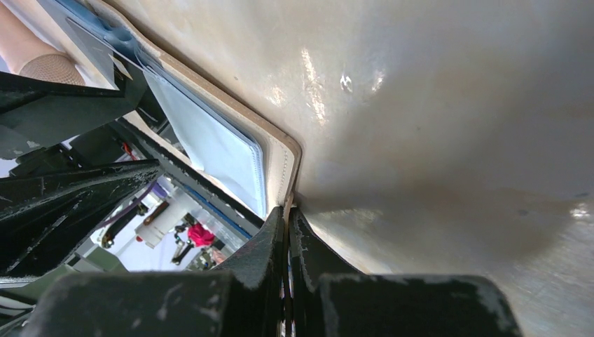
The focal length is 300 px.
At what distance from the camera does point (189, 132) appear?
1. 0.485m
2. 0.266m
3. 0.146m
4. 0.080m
3
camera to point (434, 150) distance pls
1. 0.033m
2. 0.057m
2
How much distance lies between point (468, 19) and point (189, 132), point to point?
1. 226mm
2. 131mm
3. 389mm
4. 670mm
2
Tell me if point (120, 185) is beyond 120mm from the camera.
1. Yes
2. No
1
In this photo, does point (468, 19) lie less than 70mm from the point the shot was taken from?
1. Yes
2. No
1
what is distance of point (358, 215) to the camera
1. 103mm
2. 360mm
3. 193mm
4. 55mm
1
